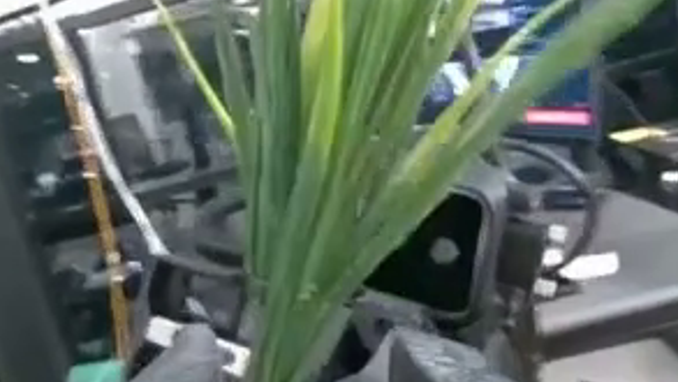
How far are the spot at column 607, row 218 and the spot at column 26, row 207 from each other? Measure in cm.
287.2 centimeters
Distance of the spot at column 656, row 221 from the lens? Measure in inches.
48.9 inches
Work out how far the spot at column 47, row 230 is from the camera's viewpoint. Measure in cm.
345.8 centimeters
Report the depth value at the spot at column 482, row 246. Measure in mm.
247 millimeters
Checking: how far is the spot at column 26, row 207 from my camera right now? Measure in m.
3.426 meters
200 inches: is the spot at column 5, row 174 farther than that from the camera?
no
